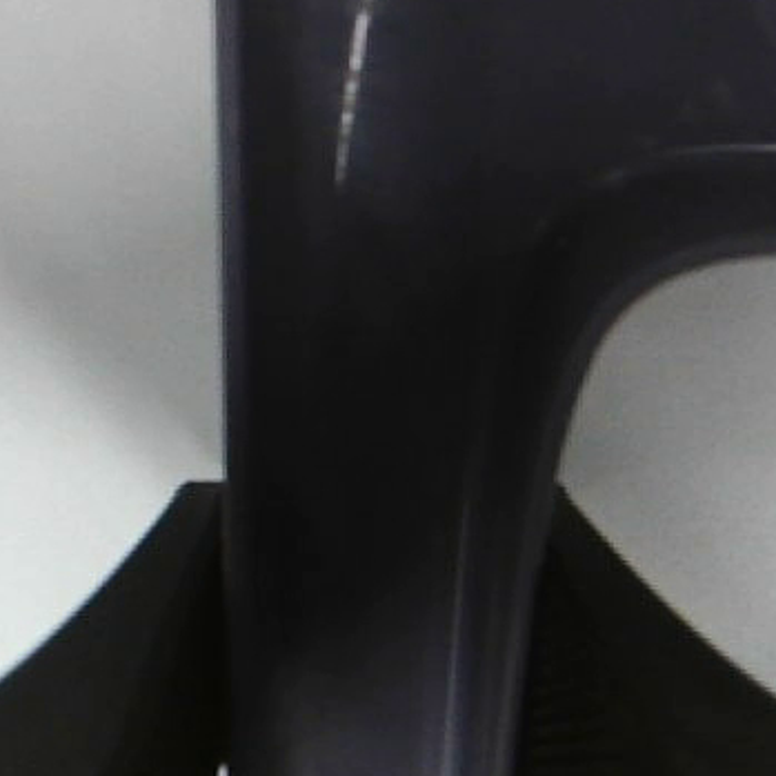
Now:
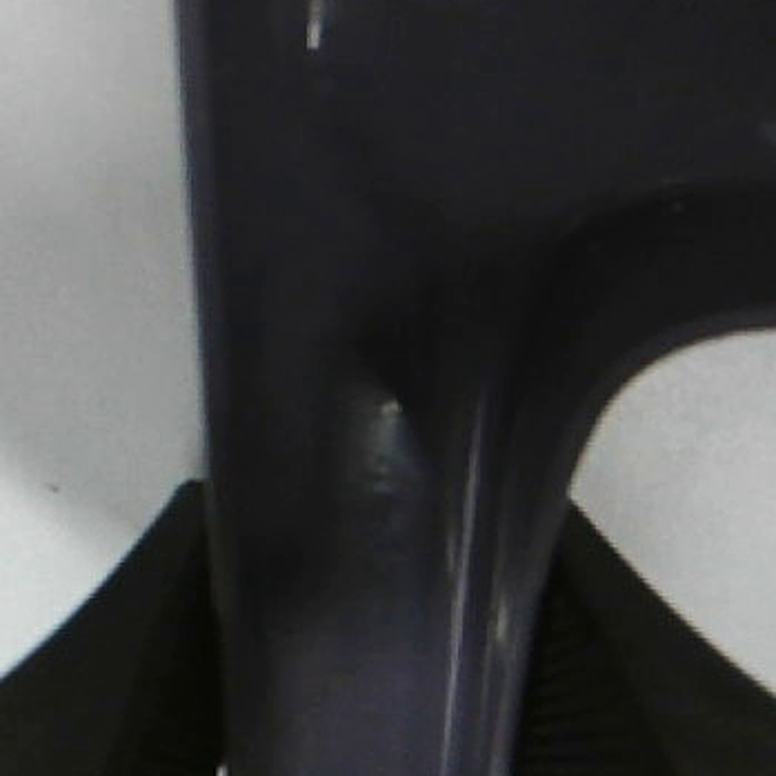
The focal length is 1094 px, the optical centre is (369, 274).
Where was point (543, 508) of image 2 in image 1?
on the gripper
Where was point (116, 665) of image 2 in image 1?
on the gripper
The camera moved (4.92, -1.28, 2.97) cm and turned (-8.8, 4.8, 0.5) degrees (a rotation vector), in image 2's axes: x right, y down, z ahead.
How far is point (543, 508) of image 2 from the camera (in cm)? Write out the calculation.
Same point in image 1: it moves with the camera, so can't triangulate
Estimated depth ≈ 10.9 cm
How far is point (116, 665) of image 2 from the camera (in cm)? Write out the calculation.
Same point in image 1: it moves with the camera, so can't triangulate
Estimated depth ≈ 8.1 cm
